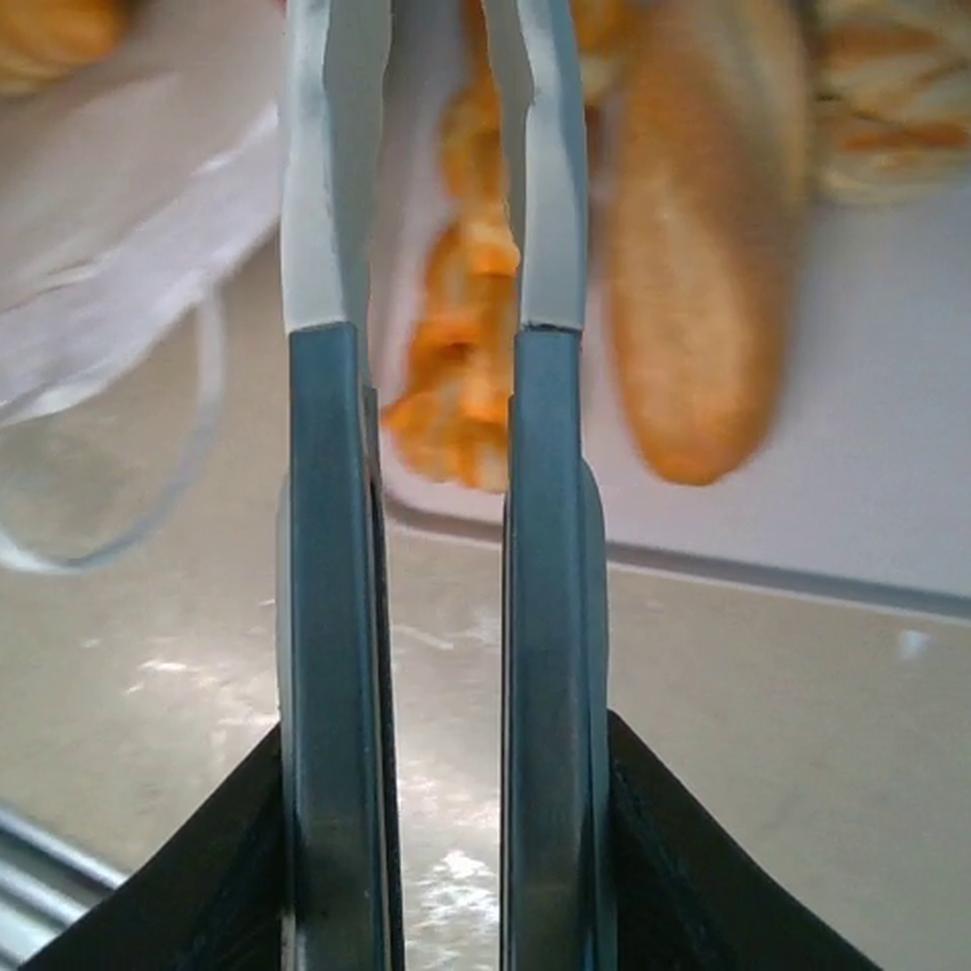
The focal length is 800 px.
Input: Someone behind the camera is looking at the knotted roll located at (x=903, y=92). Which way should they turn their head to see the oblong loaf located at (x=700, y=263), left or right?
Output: left
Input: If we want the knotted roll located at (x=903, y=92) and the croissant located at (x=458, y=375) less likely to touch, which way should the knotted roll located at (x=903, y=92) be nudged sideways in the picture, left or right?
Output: right
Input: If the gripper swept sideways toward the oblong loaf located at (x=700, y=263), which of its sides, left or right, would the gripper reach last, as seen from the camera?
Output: right
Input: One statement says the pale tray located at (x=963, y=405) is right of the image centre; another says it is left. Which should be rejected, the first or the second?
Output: the second
